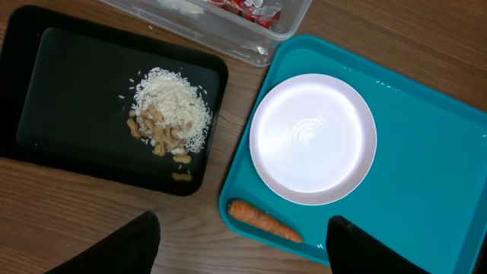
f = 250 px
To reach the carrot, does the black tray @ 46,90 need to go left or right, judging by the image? Right
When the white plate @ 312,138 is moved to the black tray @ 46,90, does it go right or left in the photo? Left
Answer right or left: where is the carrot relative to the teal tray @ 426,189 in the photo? Left
